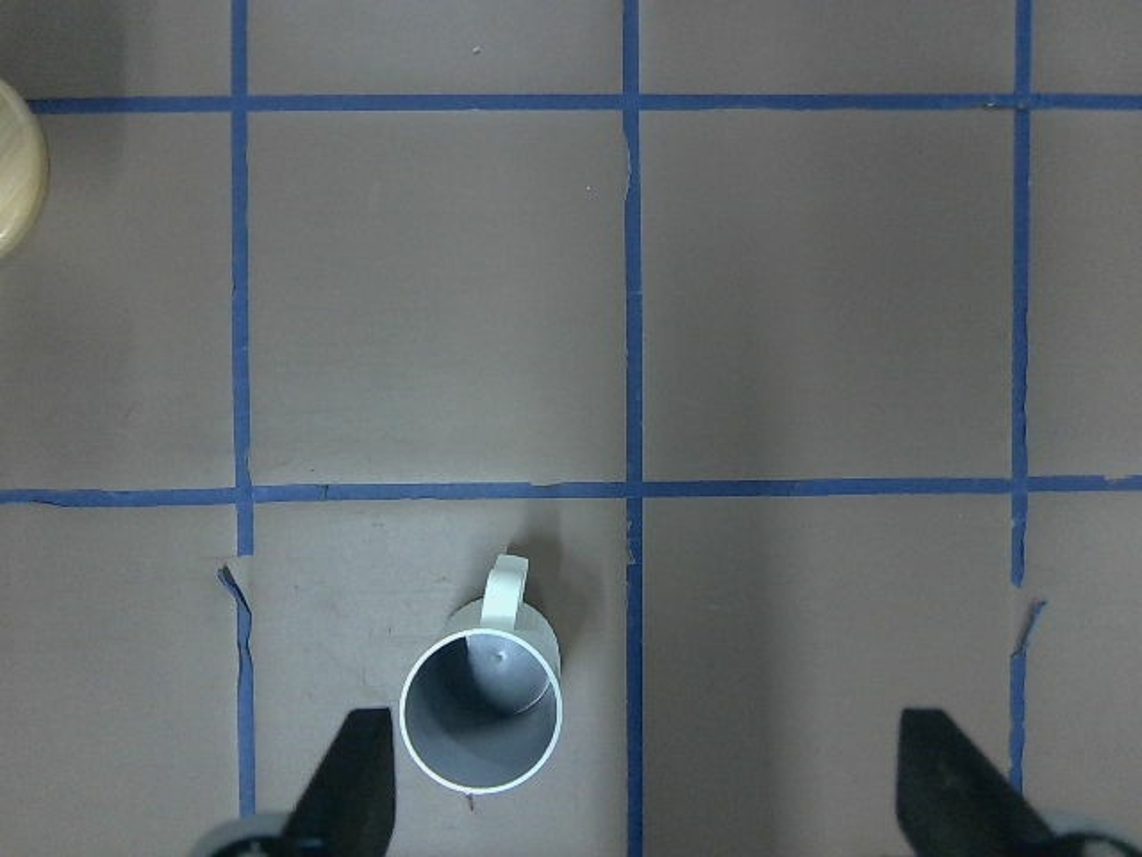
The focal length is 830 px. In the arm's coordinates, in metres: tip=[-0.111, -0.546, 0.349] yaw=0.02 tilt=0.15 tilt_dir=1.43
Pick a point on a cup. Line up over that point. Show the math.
Cup: at (482, 697)
Going straight down, the gripper lands at: (588, 542)
Offset right in the image ≈ -0.067 m
Offset up in the image ≈ -0.094 m
Image right, in the arm's axes = (cos(yaw), sin(yaw)) = (cos(0.02), sin(0.02)) = (1.000, 0.020)
Image up, in the arm's axes = (-sin(yaw), cos(yaw)) = (-0.020, 1.000)
Move = offset right * image right + offset up * image up = -0.067 * (1.000, 0.020) + (-0.094) * (-0.020, 1.000) = (-0.065, -0.095) m
Goal = tip + move = (-0.111, -0.546) + (-0.065, -0.095) = (-0.176, -0.641) m
Length of the move = sqrt((-0.065)^2 + (-0.095)^2) = 0.115 m
Lined up before moving (within 0.02 m)? 0.115 >= 0.02, so no
